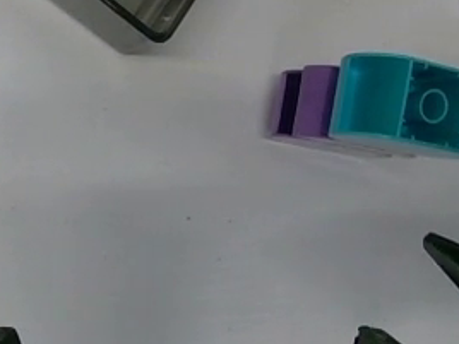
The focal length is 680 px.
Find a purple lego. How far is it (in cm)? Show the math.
Pixel: (302, 103)
Opposite edges: (297, 138), (310, 65)
Span in the image = √((310 − 297)² + (138 − 65)²) = 74 px
Actual span ≈ 3.2 cm
Depth = focal length × actual span / span in the image = 680 × 3.2 / 74 = 29.4 cm
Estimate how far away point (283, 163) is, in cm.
35.0
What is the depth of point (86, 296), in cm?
33.0
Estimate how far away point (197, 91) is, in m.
0.33
